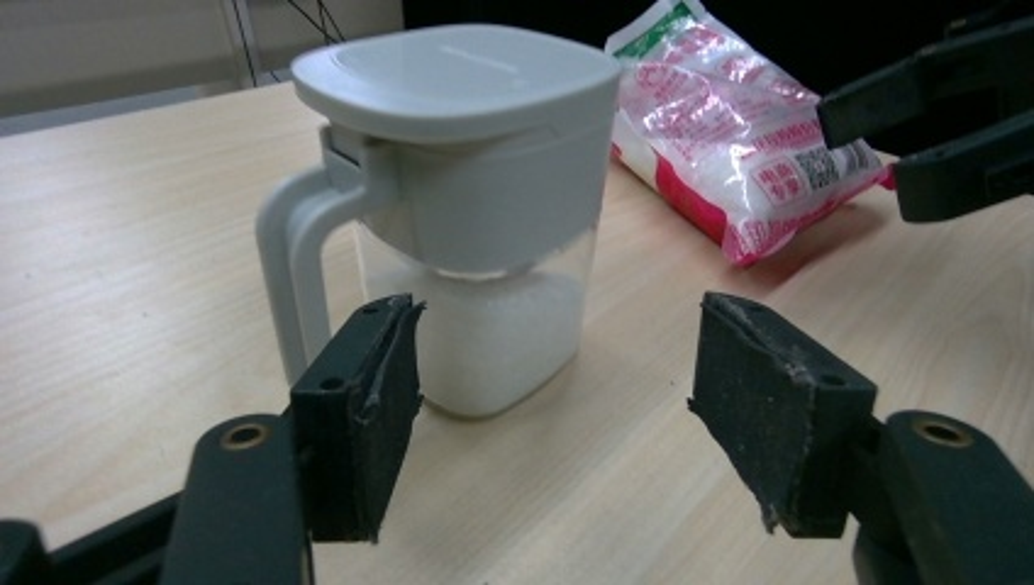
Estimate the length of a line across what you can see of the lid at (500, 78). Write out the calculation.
True size: about 8.6 cm
Edges: (303, 100), (618, 65)
Apparent size = sqrt((618 - 303)^2 + (100 - 65)^2) = 317 px
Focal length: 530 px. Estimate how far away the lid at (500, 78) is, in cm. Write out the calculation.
Distance = focal length * true size / apparent size = 530 * 8.6 / 317 = 14.4 cm
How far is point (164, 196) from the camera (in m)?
0.31
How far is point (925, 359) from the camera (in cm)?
22.8
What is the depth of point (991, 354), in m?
0.23
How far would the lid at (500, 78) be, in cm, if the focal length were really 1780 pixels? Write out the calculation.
Distance = focal length * true size / apparent size = 1780 * 8.6 / 317 = 48.3 cm
